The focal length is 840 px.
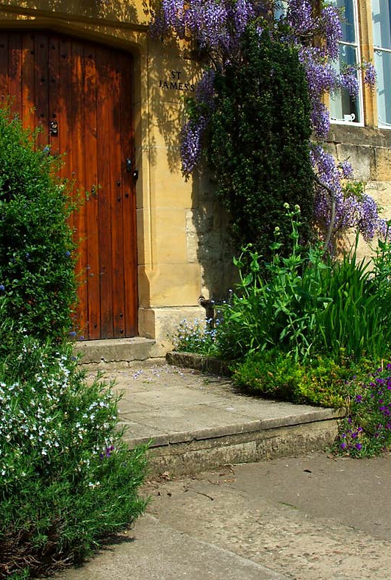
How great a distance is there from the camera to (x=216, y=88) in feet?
23.0

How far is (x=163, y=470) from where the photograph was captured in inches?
162

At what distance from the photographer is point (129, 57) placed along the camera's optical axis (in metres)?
7.11

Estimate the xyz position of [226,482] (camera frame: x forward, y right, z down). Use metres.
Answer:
(4.18, 0.15, 0.95)

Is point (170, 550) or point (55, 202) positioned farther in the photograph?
point (55, 202)

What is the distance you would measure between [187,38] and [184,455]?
13.5ft

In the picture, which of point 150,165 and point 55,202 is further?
point 150,165

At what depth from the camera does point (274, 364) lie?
17.5 ft

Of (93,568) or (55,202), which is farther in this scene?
(55,202)

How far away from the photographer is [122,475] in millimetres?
3213

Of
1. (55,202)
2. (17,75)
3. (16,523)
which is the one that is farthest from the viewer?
(17,75)

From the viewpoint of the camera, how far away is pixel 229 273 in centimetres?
731

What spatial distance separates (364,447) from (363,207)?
11.0 feet

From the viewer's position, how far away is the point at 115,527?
327 centimetres

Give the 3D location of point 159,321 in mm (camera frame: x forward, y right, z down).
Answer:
(6862, -292, 255)

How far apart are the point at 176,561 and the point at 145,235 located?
4064mm

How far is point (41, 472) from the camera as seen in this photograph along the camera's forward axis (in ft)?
9.61

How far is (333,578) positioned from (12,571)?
1.13 metres

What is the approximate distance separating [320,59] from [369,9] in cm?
157

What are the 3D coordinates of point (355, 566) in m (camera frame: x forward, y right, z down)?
(3.17, 0.59, 1.03)

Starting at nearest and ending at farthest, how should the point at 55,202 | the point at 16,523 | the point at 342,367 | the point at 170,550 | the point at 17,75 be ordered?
the point at 16,523 → the point at 170,550 → the point at 55,202 → the point at 342,367 → the point at 17,75

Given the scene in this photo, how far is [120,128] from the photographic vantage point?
22.9 feet

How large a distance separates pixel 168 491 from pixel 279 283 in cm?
217
